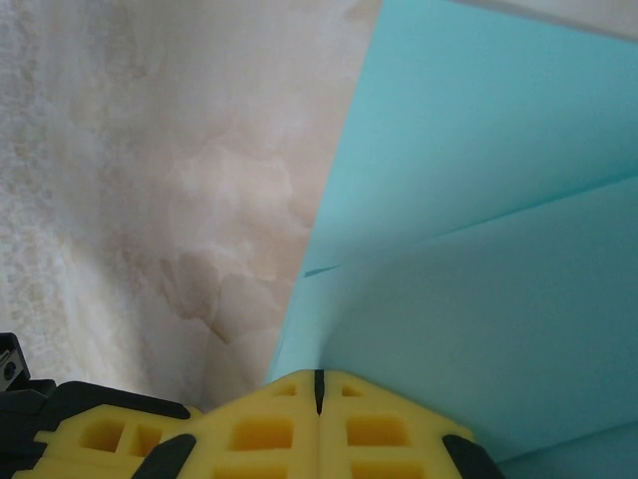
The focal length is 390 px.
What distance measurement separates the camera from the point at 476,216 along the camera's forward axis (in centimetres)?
6.6

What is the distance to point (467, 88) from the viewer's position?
0.209 ft

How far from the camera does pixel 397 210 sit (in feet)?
0.25

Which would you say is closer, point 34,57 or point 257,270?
point 257,270

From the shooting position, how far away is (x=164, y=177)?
0.445ft

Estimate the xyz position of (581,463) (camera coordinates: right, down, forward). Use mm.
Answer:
(41, 34, 60)

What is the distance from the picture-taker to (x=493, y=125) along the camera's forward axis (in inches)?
2.43

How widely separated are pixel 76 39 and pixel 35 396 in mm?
150

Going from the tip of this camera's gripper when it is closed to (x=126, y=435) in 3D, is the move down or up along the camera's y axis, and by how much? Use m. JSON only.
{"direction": "down", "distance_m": 0.019}

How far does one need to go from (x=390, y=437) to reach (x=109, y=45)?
0.546ft

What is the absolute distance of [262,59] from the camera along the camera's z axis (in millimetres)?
95

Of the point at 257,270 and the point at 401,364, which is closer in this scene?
the point at 401,364

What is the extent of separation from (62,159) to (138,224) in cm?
9.3

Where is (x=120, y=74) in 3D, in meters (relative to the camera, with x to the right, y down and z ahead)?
(-0.076, -0.064, 0.147)

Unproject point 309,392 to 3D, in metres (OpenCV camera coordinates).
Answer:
(-0.002, 0.030, 0.078)

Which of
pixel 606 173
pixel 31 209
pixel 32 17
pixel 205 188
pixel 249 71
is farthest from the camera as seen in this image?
pixel 31 209

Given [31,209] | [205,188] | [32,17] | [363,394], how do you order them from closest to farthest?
[363,394] < [205,188] < [32,17] < [31,209]

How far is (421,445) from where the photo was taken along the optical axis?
0.06 m

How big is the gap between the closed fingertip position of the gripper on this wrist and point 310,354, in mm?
9

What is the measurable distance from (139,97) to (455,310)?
0.427 ft

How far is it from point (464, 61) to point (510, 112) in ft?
0.04

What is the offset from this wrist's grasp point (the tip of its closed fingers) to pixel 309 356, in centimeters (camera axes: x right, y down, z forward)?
(-0.3, -0.7, 0.5)

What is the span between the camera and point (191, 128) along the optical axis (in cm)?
12.0

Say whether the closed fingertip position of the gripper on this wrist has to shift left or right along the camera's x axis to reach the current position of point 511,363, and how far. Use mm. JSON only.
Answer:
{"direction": "right", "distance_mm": 32}

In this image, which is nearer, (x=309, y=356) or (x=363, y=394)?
(x=363, y=394)

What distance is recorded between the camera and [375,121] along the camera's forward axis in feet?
0.25

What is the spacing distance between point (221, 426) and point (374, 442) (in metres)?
0.03
